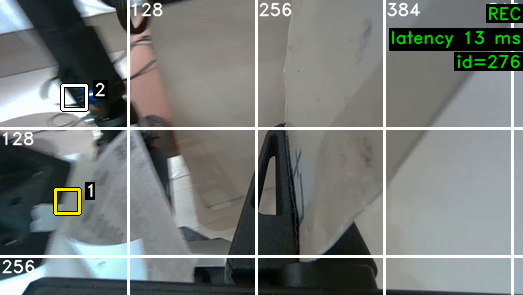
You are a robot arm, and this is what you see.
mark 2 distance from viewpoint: 46.8 cm
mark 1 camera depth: 21.1 cm
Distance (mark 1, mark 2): 33.7 cm
